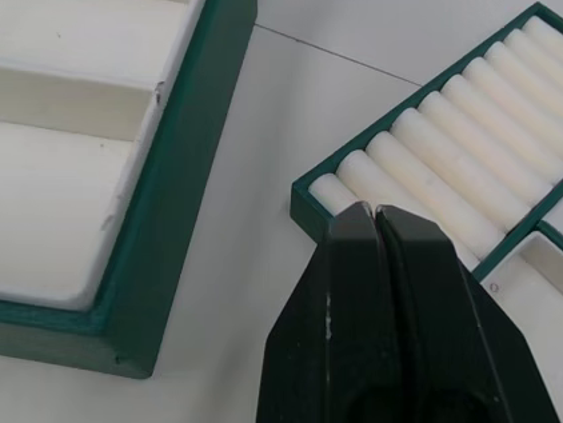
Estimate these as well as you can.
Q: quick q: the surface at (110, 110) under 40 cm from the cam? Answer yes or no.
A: Yes
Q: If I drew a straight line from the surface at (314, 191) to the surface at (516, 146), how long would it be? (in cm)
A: About 8.7 cm
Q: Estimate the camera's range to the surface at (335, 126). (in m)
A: About 0.222 m
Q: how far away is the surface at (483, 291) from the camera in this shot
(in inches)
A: About 2.8 in
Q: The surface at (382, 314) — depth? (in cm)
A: About 6.4 cm
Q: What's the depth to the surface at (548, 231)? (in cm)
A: About 17.8 cm
